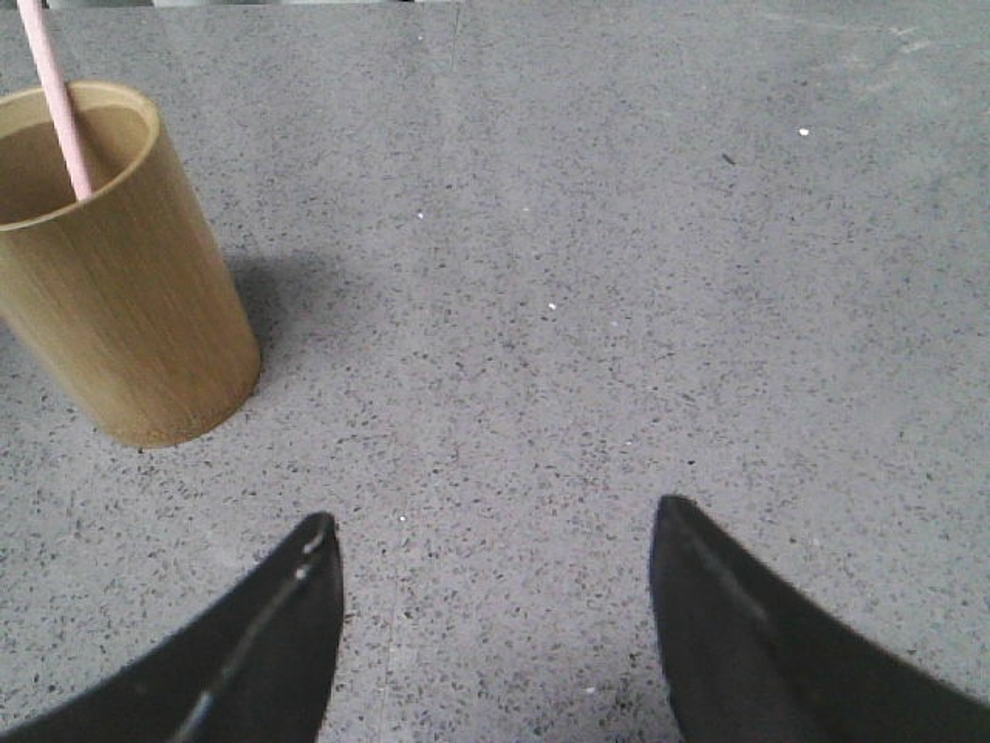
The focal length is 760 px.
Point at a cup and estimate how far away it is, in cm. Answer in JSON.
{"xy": [118, 293], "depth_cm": 26.3}
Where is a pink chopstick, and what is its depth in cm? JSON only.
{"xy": [53, 85], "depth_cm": 27.4}
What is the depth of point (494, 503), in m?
0.311
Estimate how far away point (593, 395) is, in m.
0.343
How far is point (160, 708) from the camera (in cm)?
6.6
